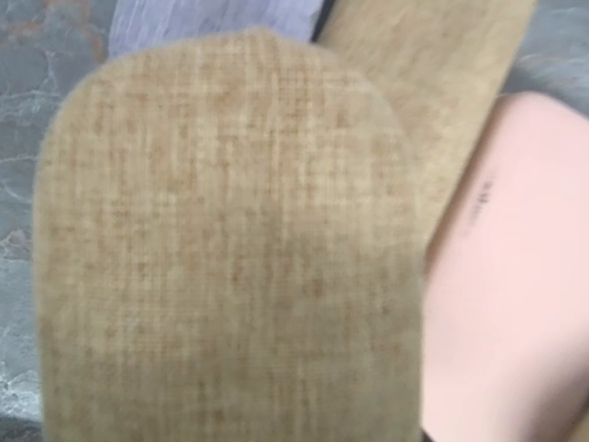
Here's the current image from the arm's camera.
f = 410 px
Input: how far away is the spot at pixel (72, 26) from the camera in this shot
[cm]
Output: 13.6 centimeters
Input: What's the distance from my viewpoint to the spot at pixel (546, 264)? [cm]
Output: 15.1 centimeters
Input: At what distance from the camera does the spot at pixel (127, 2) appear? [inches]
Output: 4.4 inches
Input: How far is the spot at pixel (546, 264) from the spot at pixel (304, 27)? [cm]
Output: 10.8 centimeters
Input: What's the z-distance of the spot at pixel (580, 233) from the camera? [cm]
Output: 15.3 centimeters
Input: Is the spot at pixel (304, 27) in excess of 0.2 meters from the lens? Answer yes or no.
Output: No
